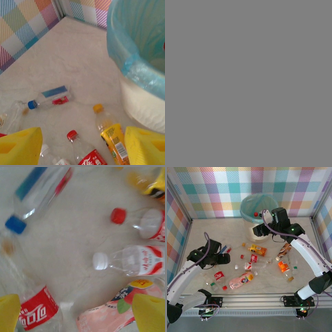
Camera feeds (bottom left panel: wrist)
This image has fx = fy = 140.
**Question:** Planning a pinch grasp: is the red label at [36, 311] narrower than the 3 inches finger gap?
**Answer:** yes

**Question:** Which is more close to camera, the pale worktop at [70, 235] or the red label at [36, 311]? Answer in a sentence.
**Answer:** Of the red label at [36, 311] and the pale worktop at [70, 235], the one nearer the lens is the red label.

